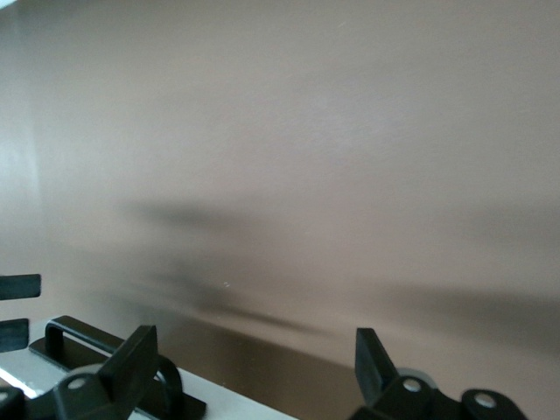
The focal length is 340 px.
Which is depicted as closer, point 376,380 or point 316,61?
point 376,380

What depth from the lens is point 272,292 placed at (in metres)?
0.375

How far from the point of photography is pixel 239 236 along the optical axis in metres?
0.388

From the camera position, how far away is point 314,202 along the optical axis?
329mm

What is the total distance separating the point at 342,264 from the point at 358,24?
21.3cm

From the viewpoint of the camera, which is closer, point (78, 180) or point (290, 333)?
point (290, 333)

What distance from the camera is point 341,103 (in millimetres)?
300

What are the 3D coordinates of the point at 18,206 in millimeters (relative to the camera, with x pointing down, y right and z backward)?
(-10, -499, -635)

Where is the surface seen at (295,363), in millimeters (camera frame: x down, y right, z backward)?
(167, 14, -371)

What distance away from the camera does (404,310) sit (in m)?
0.300

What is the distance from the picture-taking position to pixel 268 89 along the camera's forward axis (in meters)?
0.335

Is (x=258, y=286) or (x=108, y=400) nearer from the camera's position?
(x=108, y=400)

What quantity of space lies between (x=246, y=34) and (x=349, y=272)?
259 millimetres

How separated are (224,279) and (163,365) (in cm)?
17.6

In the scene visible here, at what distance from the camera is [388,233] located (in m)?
0.298

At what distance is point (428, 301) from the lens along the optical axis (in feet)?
0.946

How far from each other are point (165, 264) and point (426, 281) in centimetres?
33.1

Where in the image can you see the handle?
(75, 334)
